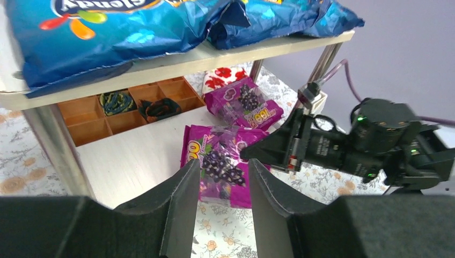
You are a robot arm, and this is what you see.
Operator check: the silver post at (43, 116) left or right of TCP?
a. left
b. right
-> a.
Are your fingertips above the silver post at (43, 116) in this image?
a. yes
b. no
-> b.
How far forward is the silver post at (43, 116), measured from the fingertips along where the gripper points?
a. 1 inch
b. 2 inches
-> b.
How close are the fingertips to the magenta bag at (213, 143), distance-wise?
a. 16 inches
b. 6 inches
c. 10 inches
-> c.
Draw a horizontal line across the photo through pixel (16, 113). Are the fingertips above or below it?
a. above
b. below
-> b.
